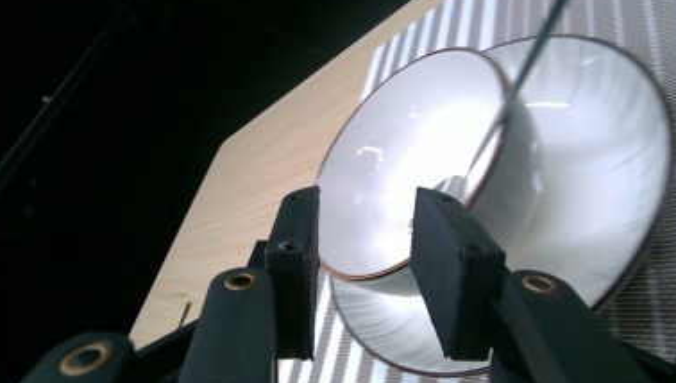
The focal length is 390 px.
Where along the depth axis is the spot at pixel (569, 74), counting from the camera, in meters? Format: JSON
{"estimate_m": 0.192}

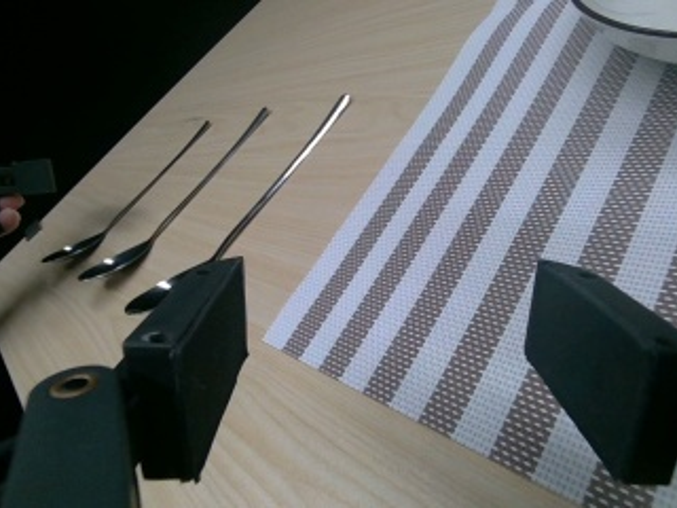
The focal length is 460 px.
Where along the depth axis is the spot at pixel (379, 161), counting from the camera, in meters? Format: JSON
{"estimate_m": 0.230}

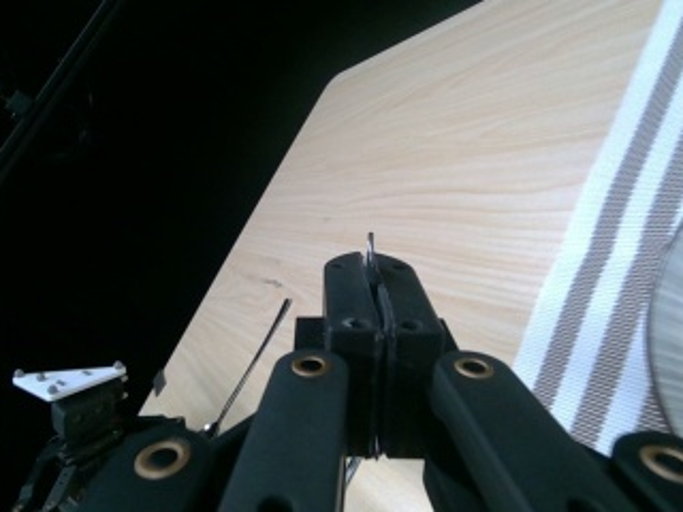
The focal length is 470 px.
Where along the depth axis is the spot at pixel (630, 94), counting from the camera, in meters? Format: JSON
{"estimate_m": 0.269}

